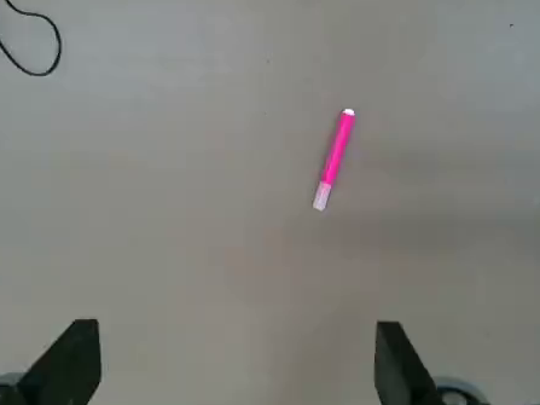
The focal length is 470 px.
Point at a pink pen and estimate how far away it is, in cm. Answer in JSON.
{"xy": [348, 115], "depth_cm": 58.3}
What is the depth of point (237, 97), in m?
0.593
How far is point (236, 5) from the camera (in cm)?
57.5
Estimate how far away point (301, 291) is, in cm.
63.3
